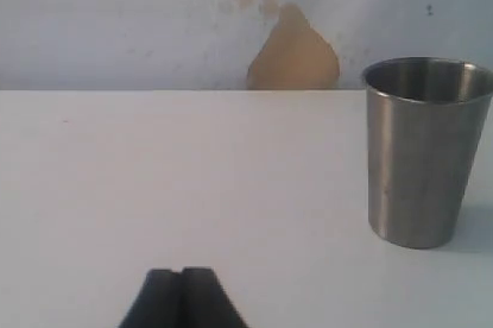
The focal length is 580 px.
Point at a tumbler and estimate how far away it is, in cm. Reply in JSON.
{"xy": [425, 149], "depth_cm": 39.1}
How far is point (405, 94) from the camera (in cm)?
45.6
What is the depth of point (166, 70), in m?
0.736
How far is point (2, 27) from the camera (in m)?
0.735
